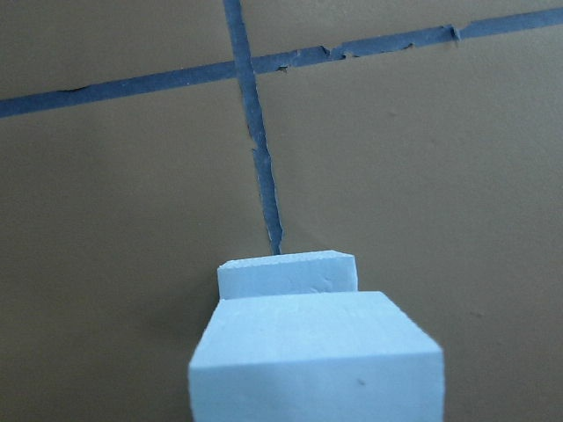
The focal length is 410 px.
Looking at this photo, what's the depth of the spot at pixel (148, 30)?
It's about 23.3 cm away.
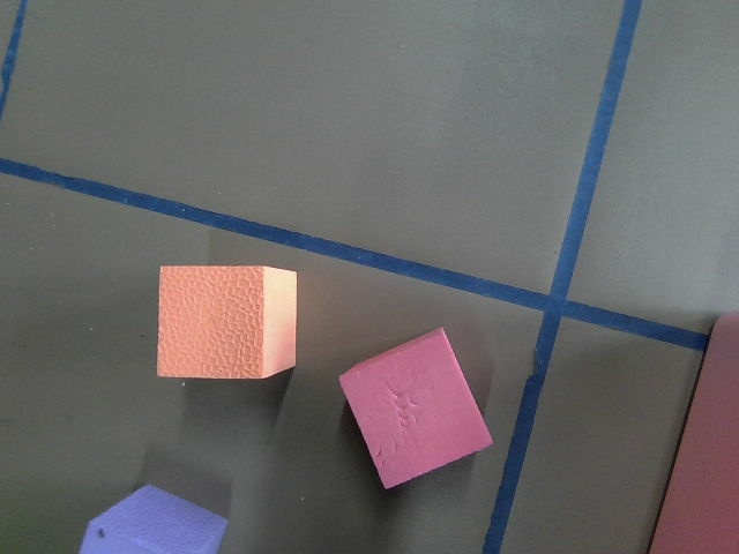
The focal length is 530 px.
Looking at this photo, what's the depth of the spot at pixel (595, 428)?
It's about 31.2 cm away.
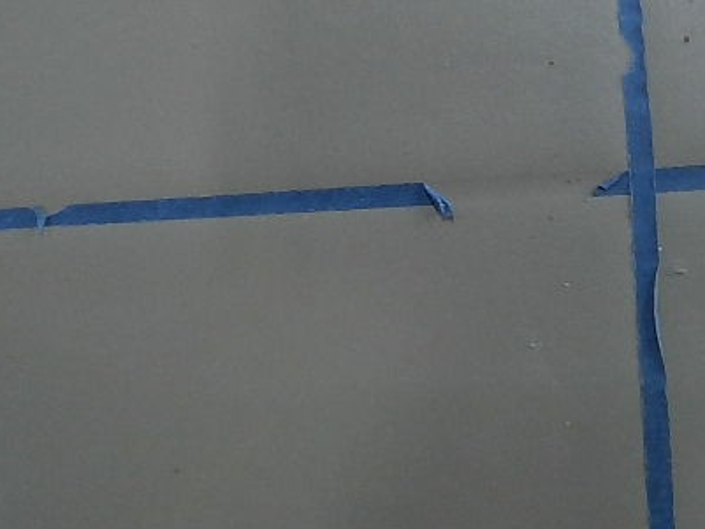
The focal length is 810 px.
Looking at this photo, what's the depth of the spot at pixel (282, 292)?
It's about 35.4 cm away.
